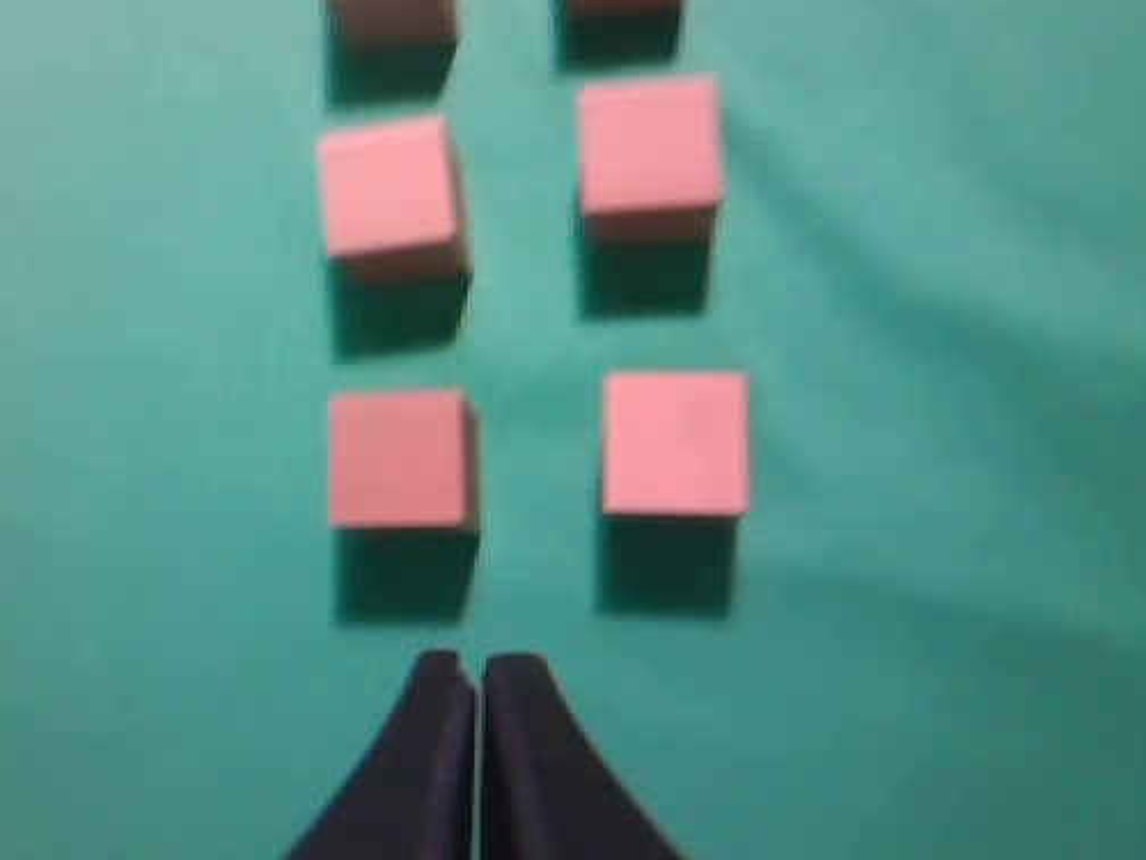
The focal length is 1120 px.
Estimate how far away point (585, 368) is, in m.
0.272
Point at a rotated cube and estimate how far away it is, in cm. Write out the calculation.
Location: (390, 175)
Edges: (383, 124), (401, 279)
Apparent span = sqrt((401 - 383)**2 + (279 - 124)**2) = 156 px
True span ~ 3.7 cm
Distance from the camera = focal length * true span / apparent span = 1120 * 3.7 / 156 = 26.6 cm
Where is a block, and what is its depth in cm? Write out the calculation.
Location: (674, 427)
Edges: (603, 444), (748, 444)
Apparent span = 748 - 603 = 145 px
True span ~ 3.0 cm
Distance from the camera = focal length * true span / apparent span = 1120 * 3.0 / 145 = 23.2 cm
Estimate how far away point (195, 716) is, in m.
0.272
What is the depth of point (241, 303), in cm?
28.7
